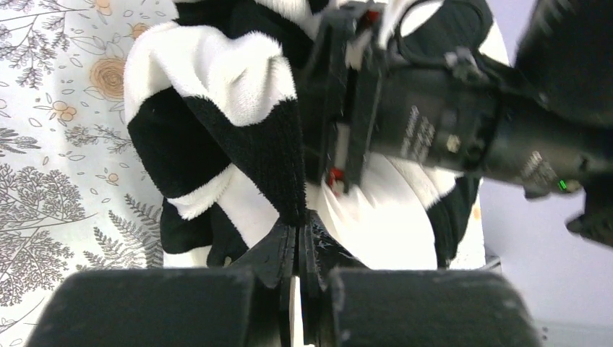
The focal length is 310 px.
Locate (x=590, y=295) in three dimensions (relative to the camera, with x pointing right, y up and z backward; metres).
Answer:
(0.590, -0.247, -0.643)

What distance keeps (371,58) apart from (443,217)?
0.518 ft

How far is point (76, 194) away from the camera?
0.26 meters

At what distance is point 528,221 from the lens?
718 millimetres

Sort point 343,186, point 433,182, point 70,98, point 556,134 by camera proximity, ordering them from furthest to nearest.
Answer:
point 70,98, point 433,182, point 343,186, point 556,134

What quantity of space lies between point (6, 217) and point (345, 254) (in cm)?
28.5

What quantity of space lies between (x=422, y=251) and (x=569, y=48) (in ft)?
0.51

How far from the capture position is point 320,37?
0.482 ft

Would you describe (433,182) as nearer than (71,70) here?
Yes

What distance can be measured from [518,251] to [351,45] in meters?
0.81

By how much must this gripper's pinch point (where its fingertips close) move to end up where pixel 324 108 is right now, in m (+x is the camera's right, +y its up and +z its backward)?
(0.011, 0.055, -0.015)

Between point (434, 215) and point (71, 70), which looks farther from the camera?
point (71, 70)

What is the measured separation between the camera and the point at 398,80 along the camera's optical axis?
0.502 feet

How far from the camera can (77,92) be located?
27.0 centimetres

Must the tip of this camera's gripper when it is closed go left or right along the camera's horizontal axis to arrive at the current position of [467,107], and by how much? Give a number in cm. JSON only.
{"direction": "right", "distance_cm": 7.8}

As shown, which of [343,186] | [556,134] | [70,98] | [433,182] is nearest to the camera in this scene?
[556,134]

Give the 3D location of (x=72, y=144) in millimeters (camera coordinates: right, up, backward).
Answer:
(-203, 28, -265)

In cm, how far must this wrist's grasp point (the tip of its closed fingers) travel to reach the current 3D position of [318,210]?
4.2

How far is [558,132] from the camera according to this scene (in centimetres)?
13.9

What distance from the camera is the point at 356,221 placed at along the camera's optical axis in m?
0.20

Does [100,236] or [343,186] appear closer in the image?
[343,186]

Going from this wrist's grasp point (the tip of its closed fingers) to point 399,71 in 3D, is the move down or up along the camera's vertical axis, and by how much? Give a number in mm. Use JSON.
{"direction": "up", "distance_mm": 71}

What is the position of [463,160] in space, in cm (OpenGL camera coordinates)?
(7.9, 0.8, -15.7)

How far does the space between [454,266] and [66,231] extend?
64.3 centimetres

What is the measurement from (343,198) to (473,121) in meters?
0.08

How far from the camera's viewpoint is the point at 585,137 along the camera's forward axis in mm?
136

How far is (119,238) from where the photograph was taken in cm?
28.1
